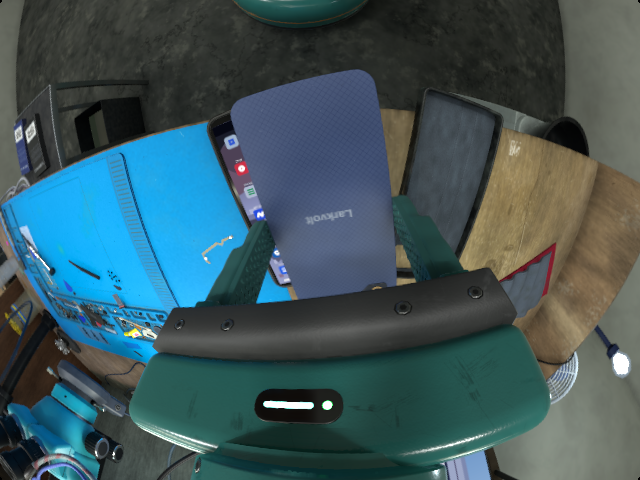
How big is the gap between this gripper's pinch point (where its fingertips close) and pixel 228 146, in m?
0.098

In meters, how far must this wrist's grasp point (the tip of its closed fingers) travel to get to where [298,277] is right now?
0.052

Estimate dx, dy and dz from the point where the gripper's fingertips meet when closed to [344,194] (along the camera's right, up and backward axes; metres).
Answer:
(0.008, 0.015, 0.013)

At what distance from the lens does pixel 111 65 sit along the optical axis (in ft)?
1.952

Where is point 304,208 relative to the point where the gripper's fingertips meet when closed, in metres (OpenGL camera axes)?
(-0.016, 0.007, 0.007)

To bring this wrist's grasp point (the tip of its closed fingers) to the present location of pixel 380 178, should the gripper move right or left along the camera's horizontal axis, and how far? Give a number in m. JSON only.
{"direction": "right", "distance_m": 0.028}

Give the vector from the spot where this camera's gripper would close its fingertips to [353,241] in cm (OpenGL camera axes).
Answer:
(1.5, -1.3, -0.5)

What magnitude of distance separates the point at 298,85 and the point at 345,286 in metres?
0.140

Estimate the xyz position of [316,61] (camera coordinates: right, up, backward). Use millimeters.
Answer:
(-13, 658, -715)

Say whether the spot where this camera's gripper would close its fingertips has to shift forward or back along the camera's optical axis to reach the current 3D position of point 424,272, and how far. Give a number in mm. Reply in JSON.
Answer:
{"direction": "back", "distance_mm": 67}

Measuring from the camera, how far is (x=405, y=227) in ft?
0.367

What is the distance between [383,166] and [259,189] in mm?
74

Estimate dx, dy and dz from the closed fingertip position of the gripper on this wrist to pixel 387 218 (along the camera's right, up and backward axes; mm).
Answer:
(36, 2, 6)

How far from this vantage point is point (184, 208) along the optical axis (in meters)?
0.200

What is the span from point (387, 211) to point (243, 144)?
0.310 feet

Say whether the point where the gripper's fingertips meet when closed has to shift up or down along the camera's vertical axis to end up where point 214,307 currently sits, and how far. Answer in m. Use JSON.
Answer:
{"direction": "down", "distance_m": 0.035}

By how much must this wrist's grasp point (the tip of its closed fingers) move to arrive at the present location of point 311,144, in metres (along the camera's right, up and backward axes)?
(-0.011, 0.040, 0.029)

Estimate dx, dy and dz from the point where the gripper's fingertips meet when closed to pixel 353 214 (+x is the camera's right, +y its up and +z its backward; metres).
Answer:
(0.014, 0.004, 0.006)

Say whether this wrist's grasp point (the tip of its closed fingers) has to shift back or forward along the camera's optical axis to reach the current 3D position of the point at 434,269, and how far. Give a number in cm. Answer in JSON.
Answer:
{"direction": "back", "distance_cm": 7.0}

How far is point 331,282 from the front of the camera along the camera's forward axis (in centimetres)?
17.8
